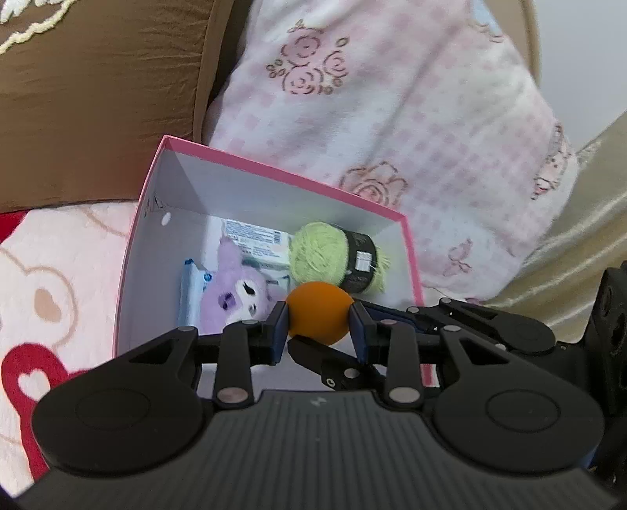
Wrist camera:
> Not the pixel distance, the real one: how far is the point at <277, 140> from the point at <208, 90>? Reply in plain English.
Looks like 3.5 inches.
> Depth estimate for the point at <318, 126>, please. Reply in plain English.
The depth is 10.9 inches.
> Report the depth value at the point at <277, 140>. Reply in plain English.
Approximately 11.0 inches.
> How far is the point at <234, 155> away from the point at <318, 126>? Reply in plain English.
That's roughly 3.6 inches.
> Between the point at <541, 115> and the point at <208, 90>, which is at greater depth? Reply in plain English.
The farther one is the point at <541, 115>.
